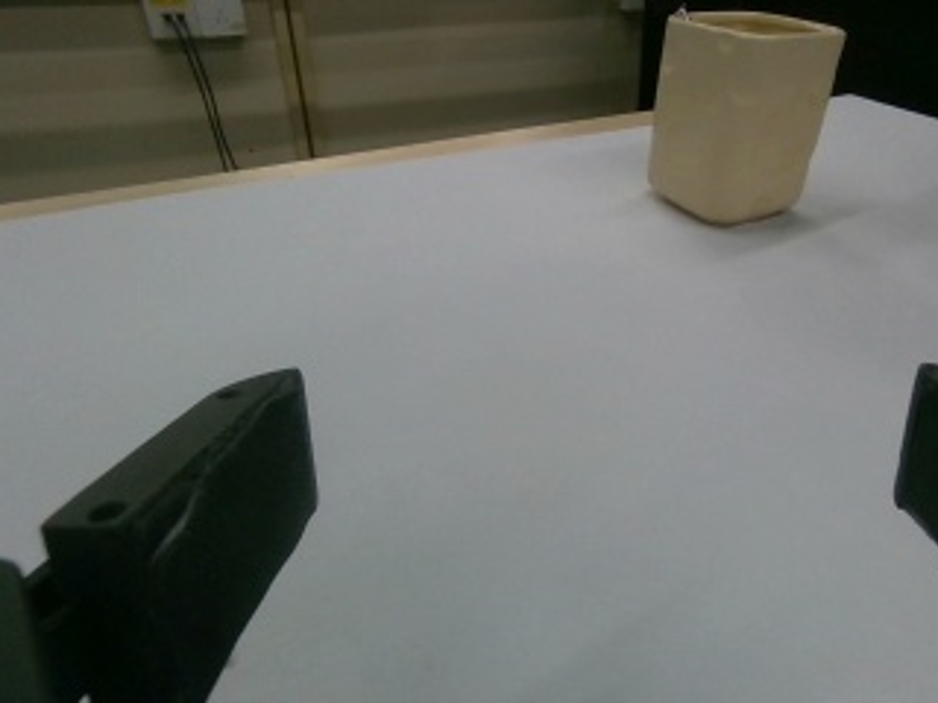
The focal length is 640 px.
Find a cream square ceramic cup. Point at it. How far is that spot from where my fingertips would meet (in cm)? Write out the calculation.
Where the fingertips would meet: pixel (597, 394), depth: about 11.4 cm
Cream square ceramic cup: pixel (746, 68), depth: about 33.5 cm
Forward = object depth - fingertip depth = 33.5 - 11.4 = 22.1 cm
Right of the fingertips: about 9.8 cm
Down from the fingertips: about -15.8 cm
Straight-line distance = sqrt(forward^2 + right^2 + down^2) = sqrt(22.1^2 + 9.8^2 + (-15.8)^2) = 28.9 cm
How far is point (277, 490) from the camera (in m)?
0.09
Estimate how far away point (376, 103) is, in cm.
149.5
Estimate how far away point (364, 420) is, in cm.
23.8
